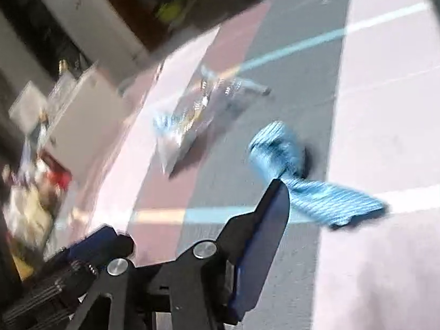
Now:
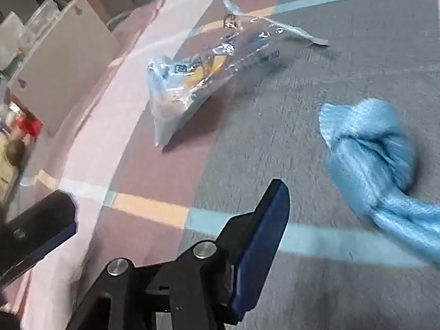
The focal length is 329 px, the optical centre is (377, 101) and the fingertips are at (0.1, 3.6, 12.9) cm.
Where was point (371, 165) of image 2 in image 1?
[270, 160]
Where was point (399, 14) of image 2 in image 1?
[316, 61]
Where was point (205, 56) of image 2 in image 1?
[189, 109]
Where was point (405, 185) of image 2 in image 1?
[295, 172]
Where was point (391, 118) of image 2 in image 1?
[284, 131]
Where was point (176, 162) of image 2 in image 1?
[178, 182]
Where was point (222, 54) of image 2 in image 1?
[199, 106]
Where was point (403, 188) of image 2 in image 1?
[293, 173]
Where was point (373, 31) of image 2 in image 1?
[299, 76]
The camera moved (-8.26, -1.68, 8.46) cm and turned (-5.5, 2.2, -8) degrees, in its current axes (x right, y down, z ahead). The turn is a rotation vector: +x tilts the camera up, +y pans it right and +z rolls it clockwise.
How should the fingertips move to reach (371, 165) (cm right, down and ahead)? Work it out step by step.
Same point in image 1: (270, 160)
Lens distortion: too large to triangulate
Estimated depth ≈ 13.0 cm
Right of the camera = (x - centre x) · depth / focal length = (371 - 377) · 13.0 / 329 = -0.2 cm
Down from the camera = (y - centre y) · depth / focal length = (165 - 101) · 13.0 / 329 = 2.5 cm
Offset = (right, down, depth) - fingertips = (-0.2, 2.5, 13.0) - (0.1, 3.6, 12.9) = (-0.3, -1.1, 0.1) cm
Would the fingertips close on that exact spot? yes
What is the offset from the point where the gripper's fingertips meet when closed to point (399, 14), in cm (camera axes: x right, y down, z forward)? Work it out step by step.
Same point in image 1: (316, 61)
Lens distortion: small
Without the rotation = (316, 61) rotated by (5.5, -2.2, 8) degrees = (310, 19)
Parallax in x = 310 - 399 = -89 px
Pixels from centre = 310 - 377 = -67 px
Depth = (focal length · move right - pixels from centre · move ahead) / parallax = (329 · (-8.26) - (-67) · 8.46) / (-89) = (-2717.54 - (-566.82)) / (-89) = -2150.72 / (-89) = 24.2 cm
Right of the camera = (x - centre x) · depth / focal length = (399 - 377) · 24.2 / 329 = 1.6 cm
Down from the camera = (y - centre y) · depth / focal length = (14 - 101) · 24.2 / 329 = -6.4 cm
Offset = (right, down, depth) - fingertips = (1.6, -6.4, 24.2) - (0.1, 3.6, 12.9) = (1.5, -10.0, 11.3) cm
Would the fingertips close on that exact spot? no
